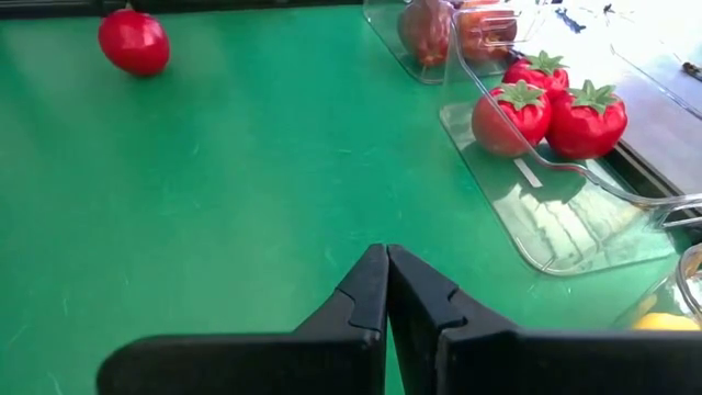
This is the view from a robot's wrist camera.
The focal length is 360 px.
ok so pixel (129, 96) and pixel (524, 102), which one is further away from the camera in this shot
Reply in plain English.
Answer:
Farther: pixel (129, 96)
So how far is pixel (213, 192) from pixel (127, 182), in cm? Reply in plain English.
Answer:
7.8 centimetres
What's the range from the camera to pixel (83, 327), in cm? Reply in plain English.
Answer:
It's about 23.1 centimetres away.
